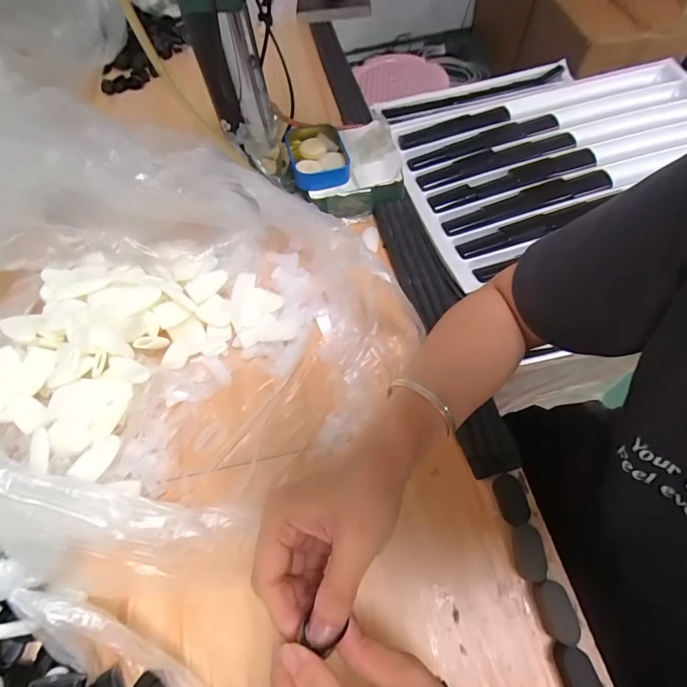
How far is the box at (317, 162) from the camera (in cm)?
46.1
